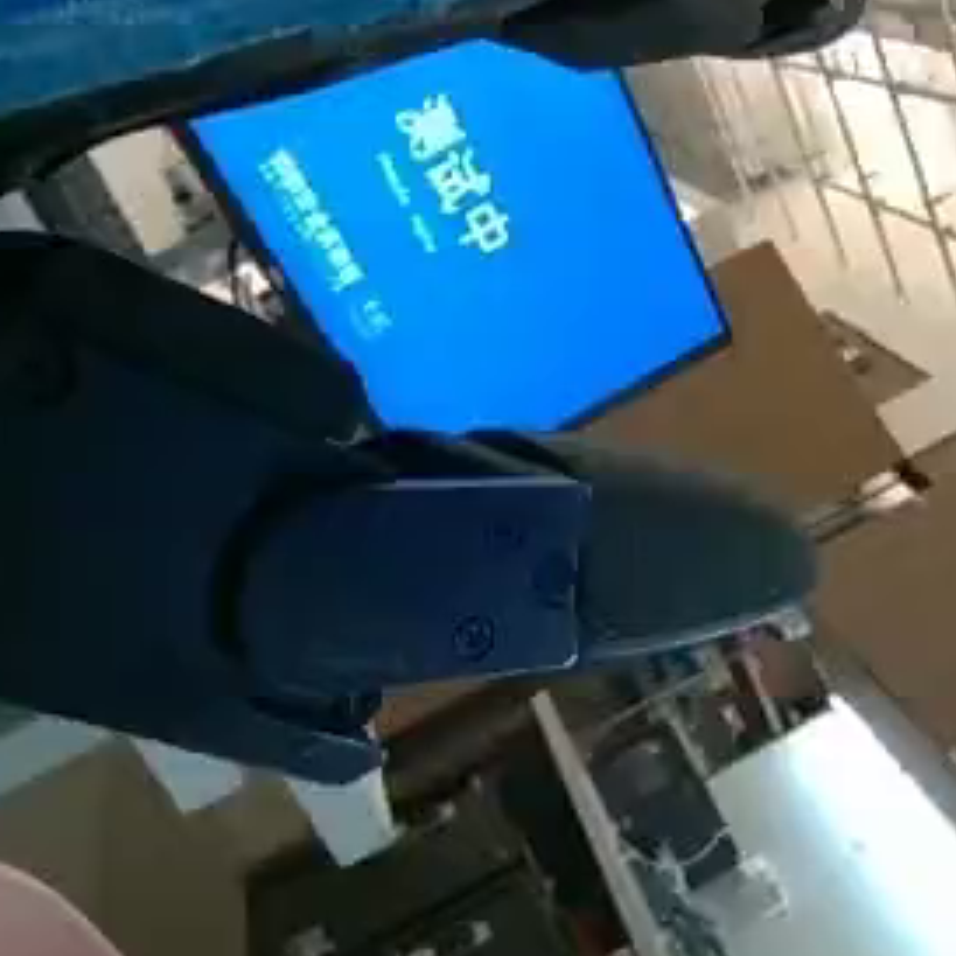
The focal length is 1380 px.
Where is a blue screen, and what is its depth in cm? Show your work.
Position in the image: (467, 239)
Edges: (306, 307), (656, 154)
Span in pixels = √((656 - 306)² + (307 - 154)²) = 382 px
Physical span ≈ 35.5 cm
Depth = focal length · physical span / span in pixels = 1380 · 35.5 / 382 = 128.2 cm
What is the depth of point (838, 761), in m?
3.34
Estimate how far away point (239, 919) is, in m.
3.10
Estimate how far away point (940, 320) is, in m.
5.07
